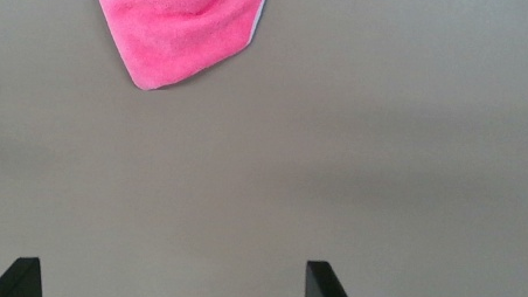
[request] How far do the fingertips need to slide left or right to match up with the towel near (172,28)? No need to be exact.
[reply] Just about 3 cm left.
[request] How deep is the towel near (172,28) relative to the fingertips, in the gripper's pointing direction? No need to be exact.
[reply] 39 cm from the fingertips.
